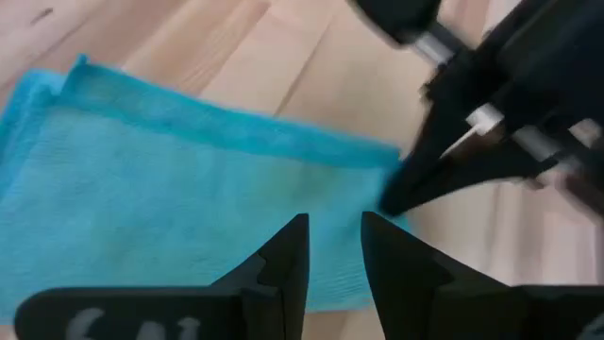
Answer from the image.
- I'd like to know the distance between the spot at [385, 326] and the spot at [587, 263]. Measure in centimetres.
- 25.1 cm
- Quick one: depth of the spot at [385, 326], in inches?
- 3.2 in
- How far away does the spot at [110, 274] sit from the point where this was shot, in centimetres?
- 13.5 cm
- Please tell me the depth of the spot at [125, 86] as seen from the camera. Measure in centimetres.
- 16.4 cm
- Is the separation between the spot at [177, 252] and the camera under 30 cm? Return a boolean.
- true
